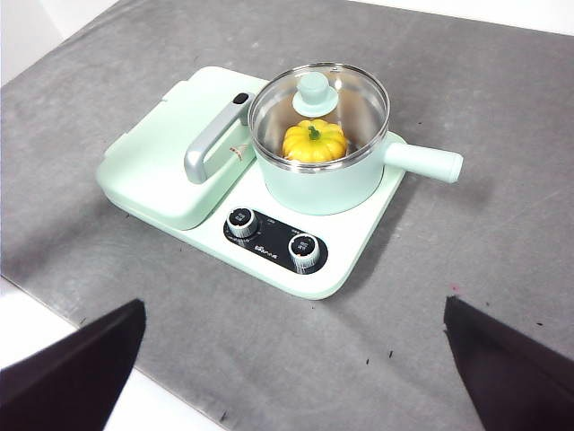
What's the depth to the pumpkin @ x=316, y=141? [centimetres]

about 48.1 centimeters

How far ahead of your fingertips is the lid @ x=335, y=93, counting only the way the gripper faces? [centimetres]

about 34.5 centimeters

In the tool frame, what's the up-or-down component of the offset to the lid @ x=335, y=93 from the tool axis? [centimetres]

up: 3.6 centimeters

Left of the end effector or right of it, where's the lid @ x=335, y=93?

right

Operator question: is the pumpkin @ x=316, y=141 on the right of the gripper? (yes/no)

yes

